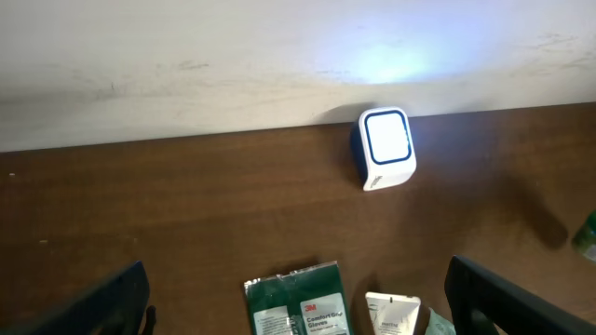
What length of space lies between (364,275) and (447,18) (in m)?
0.38

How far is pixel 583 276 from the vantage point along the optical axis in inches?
20.72

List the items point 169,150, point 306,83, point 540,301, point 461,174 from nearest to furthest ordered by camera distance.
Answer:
point 540,301
point 306,83
point 169,150
point 461,174

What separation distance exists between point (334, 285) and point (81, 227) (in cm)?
39.2

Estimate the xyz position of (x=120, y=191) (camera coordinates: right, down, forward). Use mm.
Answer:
(-289, 36, 484)

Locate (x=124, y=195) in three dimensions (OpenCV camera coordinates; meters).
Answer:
(-0.282, 0.043, 0.482)

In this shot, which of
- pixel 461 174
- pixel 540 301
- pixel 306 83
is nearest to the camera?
pixel 540 301

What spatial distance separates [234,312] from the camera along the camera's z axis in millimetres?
436

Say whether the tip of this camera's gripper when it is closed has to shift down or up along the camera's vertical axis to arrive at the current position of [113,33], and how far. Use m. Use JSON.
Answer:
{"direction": "up", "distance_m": 0.179}

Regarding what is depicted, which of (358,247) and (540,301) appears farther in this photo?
(358,247)

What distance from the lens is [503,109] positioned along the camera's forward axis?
0.66 meters

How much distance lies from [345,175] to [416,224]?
0.495ft

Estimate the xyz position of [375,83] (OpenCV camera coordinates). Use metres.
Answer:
(0.122, -0.139, 0.489)

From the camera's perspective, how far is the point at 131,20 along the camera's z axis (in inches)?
12.25

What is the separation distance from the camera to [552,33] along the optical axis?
442 millimetres

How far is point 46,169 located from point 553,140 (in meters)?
0.97

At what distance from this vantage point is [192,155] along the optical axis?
524 mm

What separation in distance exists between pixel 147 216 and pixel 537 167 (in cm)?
74.1

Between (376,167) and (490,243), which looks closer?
(376,167)

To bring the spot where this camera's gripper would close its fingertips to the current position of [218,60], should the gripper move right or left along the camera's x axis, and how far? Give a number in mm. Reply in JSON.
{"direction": "left", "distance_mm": 103}

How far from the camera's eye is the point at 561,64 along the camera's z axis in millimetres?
529

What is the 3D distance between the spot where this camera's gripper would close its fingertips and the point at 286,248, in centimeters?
39.8

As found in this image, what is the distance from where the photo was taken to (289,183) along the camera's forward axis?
20.72 inches

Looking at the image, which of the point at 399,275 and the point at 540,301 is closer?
the point at 540,301

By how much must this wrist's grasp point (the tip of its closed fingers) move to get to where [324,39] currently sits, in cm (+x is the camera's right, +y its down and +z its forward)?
(3.2, -19.7, 28.6)

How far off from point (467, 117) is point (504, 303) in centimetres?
66.0

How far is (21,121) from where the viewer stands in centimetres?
42.7
